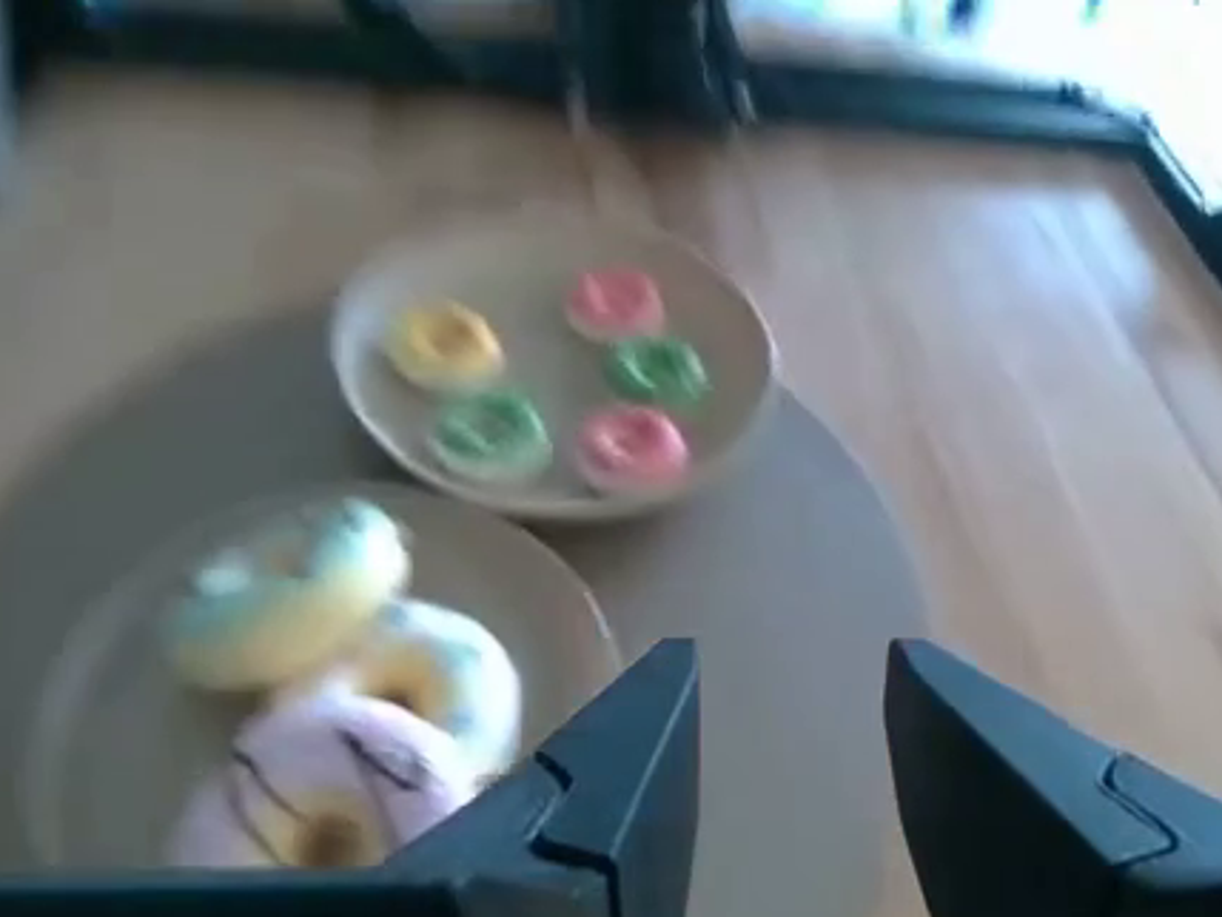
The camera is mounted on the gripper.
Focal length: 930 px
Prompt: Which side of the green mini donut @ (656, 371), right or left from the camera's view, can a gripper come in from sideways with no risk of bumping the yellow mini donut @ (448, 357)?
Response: Right.

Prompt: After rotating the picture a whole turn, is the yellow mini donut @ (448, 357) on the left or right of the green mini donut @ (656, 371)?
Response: Left.

